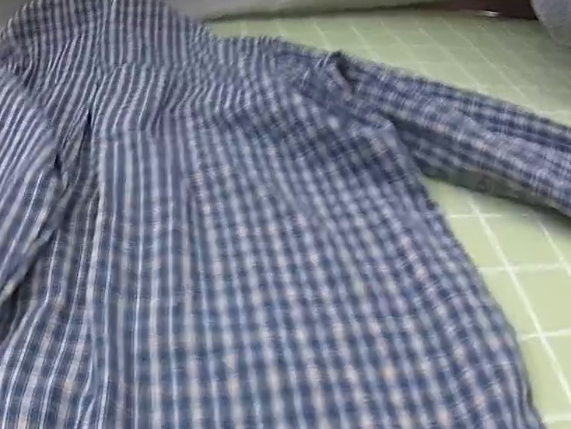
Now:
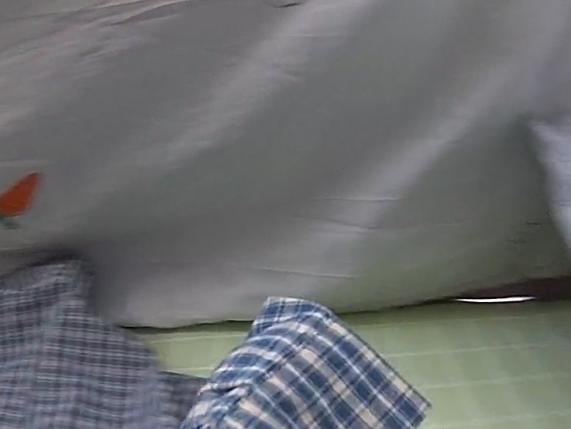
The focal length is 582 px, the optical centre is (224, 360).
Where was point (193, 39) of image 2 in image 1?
out of view
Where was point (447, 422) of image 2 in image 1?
[433, 64]
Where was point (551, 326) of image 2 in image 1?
[513, 29]
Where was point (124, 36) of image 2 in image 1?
out of view
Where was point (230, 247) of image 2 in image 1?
out of view
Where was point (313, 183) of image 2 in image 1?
out of view
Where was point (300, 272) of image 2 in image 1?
out of view
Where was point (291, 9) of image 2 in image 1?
out of view
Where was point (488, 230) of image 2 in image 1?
out of view
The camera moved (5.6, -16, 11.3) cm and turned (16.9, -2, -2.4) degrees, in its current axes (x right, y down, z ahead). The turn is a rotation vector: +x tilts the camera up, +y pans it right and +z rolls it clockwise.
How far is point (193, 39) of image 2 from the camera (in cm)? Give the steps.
Same point in image 1: out of view, so can't triangulate
Depth by eye ≈ 34.8 cm
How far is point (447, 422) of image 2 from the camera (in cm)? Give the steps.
Same point in image 1: (433, 64)
Lens distortion: too large to triangulate
Depth by eye ≈ 38.6 cm
